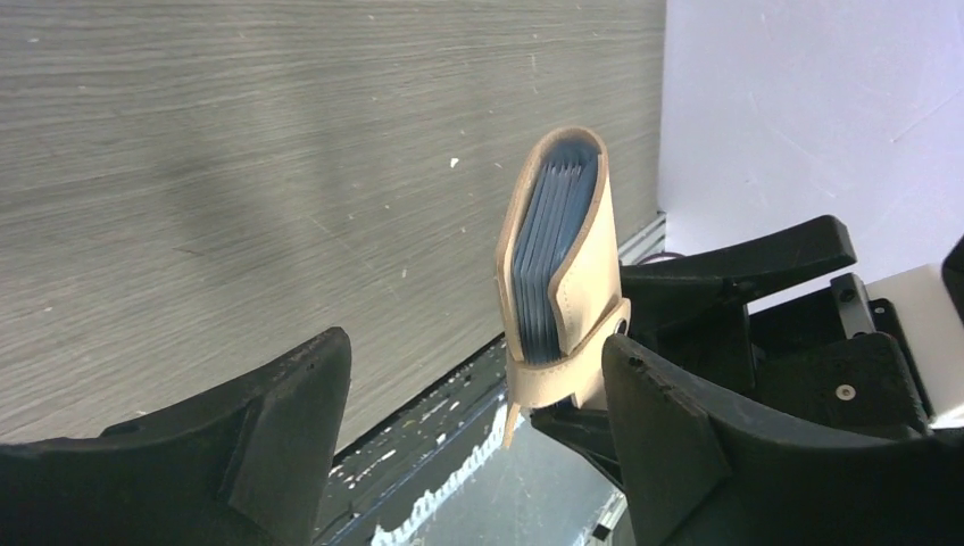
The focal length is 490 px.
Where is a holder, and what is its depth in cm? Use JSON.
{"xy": [592, 262], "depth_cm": 14.3}
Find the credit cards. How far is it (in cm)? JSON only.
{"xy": [554, 243], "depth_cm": 13.7}
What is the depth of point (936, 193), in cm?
64.7
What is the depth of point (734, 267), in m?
0.208
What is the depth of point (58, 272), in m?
0.225
